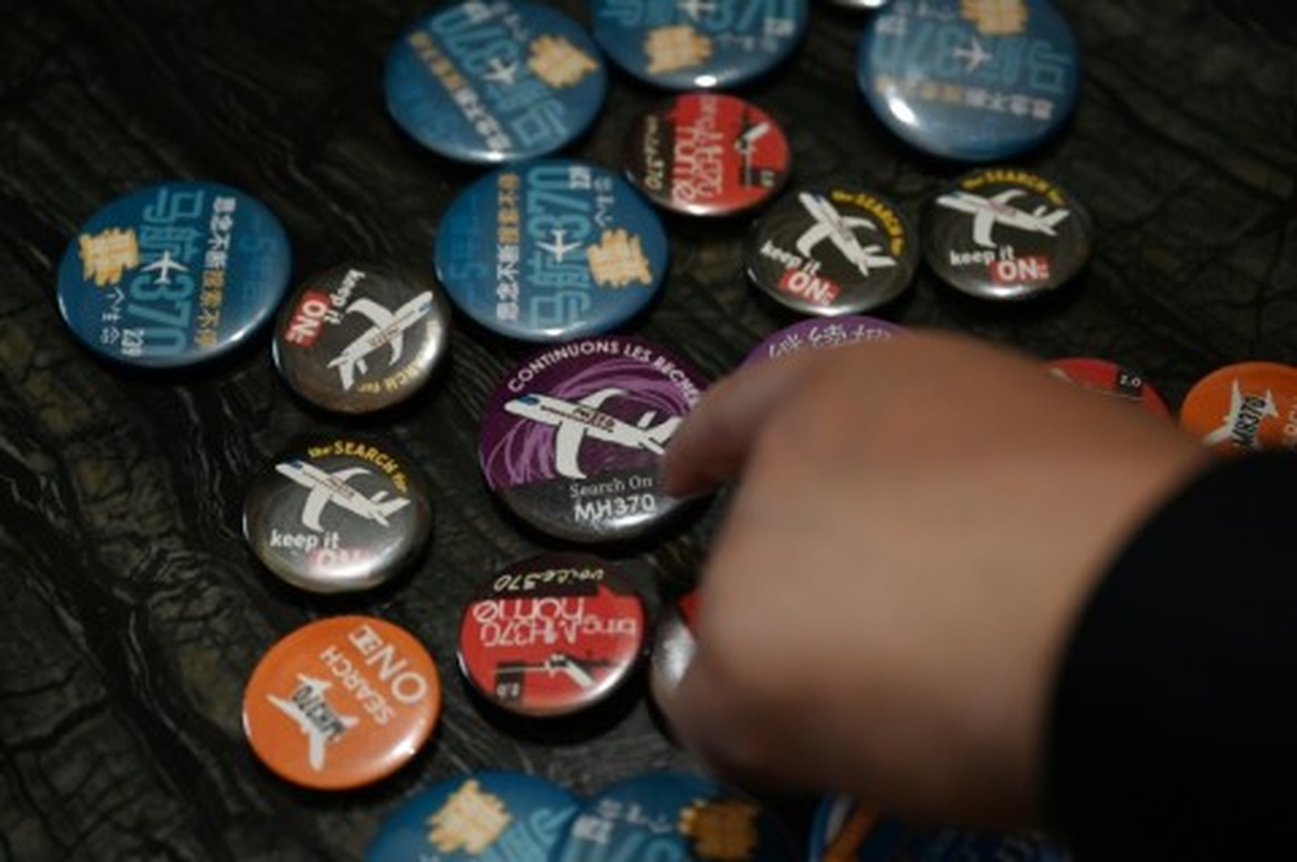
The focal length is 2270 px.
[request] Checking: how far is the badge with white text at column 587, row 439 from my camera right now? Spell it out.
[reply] fifty-four centimetres
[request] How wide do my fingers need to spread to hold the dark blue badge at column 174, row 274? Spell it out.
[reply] six centimetres
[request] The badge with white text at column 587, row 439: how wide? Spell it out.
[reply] five centimetres
